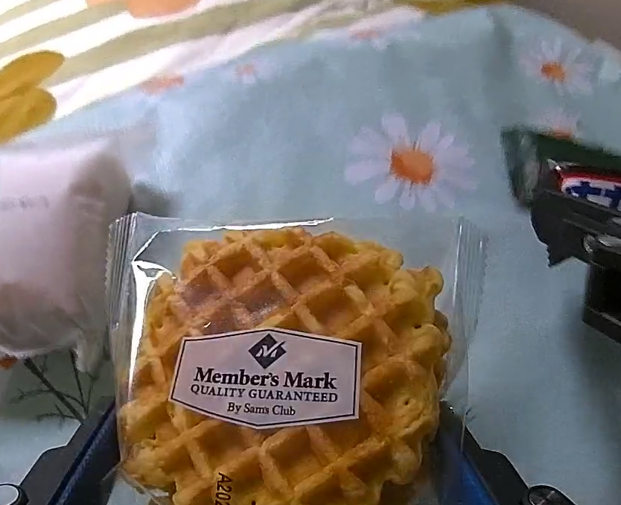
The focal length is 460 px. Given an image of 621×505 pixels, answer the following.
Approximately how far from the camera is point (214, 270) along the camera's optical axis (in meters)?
0.113

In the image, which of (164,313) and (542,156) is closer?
(164,313)

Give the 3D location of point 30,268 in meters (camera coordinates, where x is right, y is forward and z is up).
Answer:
(-0.095, 0.136, -0.004)

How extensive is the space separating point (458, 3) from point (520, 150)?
0.497 m

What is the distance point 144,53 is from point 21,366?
530mm

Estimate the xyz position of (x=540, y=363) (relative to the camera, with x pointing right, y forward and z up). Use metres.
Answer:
(0.089, 0.156, -0.041)

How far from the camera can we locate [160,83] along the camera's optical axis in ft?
0.834

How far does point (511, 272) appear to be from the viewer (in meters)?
0.177

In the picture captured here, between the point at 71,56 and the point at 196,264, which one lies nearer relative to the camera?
the point at 196,264

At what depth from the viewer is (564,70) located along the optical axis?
25.6cm

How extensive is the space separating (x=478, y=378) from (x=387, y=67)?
17.8 centimetres

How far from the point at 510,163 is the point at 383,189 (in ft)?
0.229

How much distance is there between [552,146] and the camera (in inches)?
8.25

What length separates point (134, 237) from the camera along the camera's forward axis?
0.471 ft

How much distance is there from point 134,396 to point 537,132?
224 mm

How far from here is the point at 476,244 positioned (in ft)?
0.596

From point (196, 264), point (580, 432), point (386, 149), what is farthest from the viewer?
point (386, 149)

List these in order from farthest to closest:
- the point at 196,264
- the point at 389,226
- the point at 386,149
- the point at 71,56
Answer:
the point at 71,56 > the point at 386,149 > the point at 389,226 > the point at 196,264

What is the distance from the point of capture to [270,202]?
7.54 inches

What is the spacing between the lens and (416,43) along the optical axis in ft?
0.864

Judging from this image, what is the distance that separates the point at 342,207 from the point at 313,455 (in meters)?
0.120

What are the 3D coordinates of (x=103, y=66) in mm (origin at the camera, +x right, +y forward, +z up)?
(-275, 543, 259)
